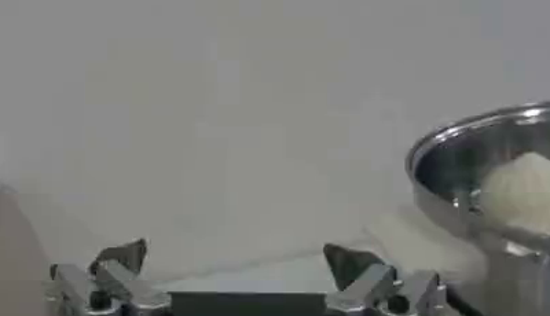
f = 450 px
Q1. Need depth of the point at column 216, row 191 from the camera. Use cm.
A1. 65 cm.

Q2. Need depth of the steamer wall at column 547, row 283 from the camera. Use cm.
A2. 25 cm.

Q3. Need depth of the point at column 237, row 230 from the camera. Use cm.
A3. 68 cm.

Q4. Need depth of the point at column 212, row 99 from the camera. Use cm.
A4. 61 cm.

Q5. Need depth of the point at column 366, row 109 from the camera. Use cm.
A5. 64 cm.

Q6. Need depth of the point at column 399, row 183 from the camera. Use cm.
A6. 68 cm.

